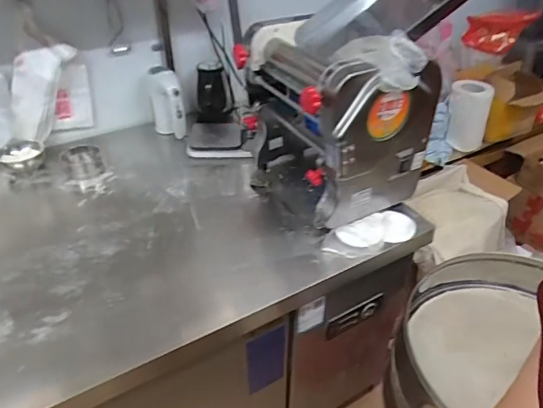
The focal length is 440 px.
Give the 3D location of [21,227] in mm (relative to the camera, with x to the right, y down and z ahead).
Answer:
(-634, 59, 1125)

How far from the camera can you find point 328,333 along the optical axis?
1.040m

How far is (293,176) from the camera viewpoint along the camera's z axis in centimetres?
111.3

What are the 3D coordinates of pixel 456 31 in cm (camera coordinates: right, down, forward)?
(57.6, -53.4, 138.0)

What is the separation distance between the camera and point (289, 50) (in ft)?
3.016

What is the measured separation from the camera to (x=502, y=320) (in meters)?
1.034

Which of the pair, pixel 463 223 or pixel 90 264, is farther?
pixel 463 223

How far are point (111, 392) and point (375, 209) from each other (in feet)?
2.035

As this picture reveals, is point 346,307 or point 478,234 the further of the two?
point 478,234

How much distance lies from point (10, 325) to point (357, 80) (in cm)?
71.5

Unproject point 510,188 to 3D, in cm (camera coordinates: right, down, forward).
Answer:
(90.6, -5.7, 168.4)

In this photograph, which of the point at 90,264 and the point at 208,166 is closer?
the point at 90,264

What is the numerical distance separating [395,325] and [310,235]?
457mm

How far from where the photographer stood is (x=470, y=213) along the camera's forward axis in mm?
1321

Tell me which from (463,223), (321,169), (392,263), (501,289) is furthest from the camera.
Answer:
(463,223)

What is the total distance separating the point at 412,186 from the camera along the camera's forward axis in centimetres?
98.4

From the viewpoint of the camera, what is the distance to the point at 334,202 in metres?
0.893

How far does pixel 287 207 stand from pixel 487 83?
2.616 ft

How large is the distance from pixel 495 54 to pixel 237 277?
1.302m

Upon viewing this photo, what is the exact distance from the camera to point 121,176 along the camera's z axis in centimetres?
114.6

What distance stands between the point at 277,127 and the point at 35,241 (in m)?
0.692

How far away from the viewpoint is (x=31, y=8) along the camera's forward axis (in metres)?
0.998

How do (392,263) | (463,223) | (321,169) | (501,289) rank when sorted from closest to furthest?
(321,169) < (392,263) < (501,289) < (463,223)
